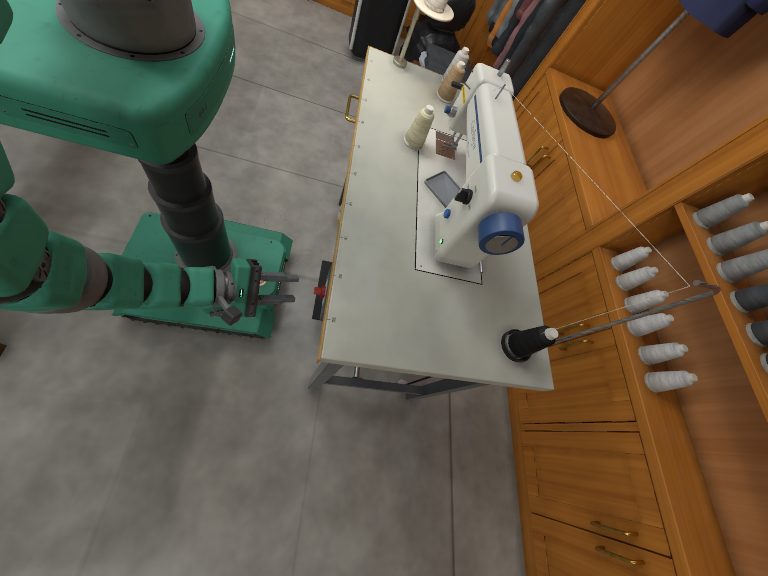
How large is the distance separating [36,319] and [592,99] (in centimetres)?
261.9

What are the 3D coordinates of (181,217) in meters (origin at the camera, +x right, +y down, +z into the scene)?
(-0.532, -0.185, 0.814)

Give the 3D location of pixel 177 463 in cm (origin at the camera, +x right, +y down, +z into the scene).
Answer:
(-70.1, 59.6, 105.1)

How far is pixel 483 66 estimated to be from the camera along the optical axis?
2.444ft

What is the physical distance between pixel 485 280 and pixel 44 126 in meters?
0.847

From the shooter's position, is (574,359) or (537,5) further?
(537,5)

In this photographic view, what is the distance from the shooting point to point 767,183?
0.868 m

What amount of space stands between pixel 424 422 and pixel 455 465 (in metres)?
0.217

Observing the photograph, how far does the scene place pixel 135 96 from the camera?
42.2cm

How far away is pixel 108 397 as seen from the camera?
41.90 inches

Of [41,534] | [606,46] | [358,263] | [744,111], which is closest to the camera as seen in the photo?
[358,263]

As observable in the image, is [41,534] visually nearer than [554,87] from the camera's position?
Yes

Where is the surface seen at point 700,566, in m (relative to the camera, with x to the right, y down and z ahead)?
(0.800, 0.704, 0.783)

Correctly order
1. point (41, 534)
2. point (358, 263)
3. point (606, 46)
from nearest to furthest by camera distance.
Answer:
point (358, 263)
point (41, 534)
point (606, 46)

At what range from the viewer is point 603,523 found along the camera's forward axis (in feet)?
3.228

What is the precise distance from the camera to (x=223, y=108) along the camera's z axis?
1707 mm

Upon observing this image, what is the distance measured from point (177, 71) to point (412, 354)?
2.034 feet

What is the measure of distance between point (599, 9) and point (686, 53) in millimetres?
444

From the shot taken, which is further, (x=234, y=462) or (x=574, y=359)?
(x=574, y=359)

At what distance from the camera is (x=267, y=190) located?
158.6cm

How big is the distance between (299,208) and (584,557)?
1802mm

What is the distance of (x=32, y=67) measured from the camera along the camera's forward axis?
393 mm

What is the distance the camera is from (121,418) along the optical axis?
1.053 metres
